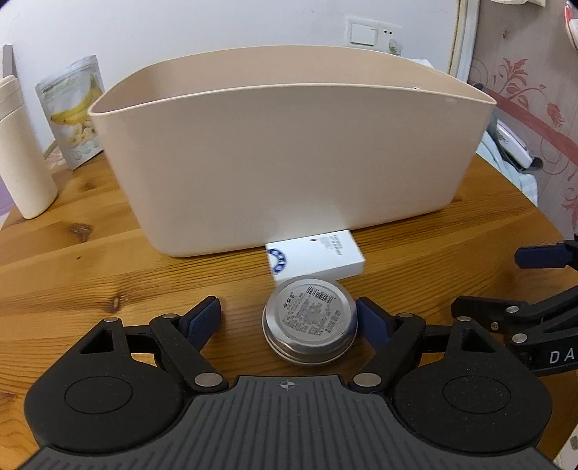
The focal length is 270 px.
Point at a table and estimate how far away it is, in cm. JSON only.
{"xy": [108, 267], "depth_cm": 18.0}
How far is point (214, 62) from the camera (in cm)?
24.0
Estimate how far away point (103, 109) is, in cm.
12.6
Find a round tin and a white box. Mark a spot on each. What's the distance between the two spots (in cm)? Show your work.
Round tin: pixel (310, 321), depth ≈ 12.7 cm
White box: pixel (314, 254), depth ≈ 17.4 cm
Offset in the image plane ≈ 3.0 cm
Depth offset = 17.4 - 12.7 = 4.7 cm
Distance = √(offset in the image plane² + depth offset²) = √(3.0² + 4.7²) = 5.6 cm
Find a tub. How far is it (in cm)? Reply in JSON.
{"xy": [289, 159], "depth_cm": 13.3}
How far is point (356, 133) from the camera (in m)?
0.129
